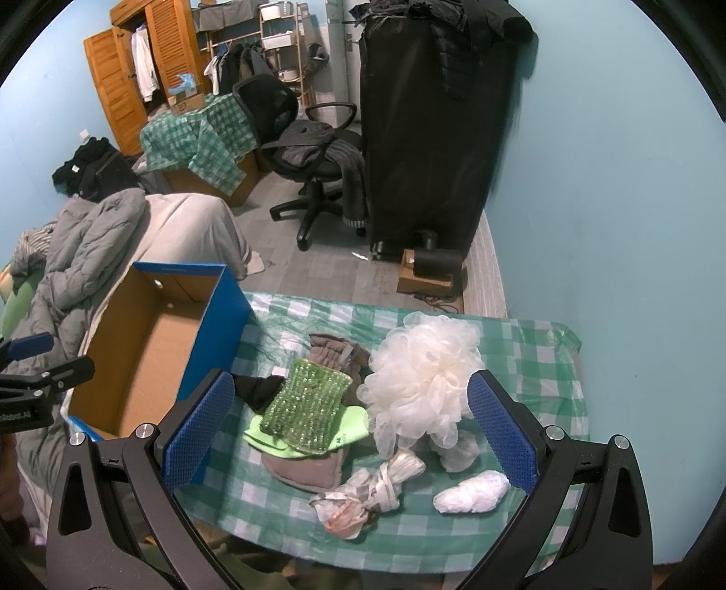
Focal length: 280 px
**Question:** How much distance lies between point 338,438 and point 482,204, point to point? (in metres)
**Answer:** I'd say 1.04 m.

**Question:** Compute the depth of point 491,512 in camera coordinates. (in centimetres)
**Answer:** That's 25 cm.

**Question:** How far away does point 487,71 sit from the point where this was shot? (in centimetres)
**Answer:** Roughly 57 cm.

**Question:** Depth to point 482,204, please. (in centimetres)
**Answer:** About 100 cm.

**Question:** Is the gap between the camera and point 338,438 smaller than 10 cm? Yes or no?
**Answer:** No

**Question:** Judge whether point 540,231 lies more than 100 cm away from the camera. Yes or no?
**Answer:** No

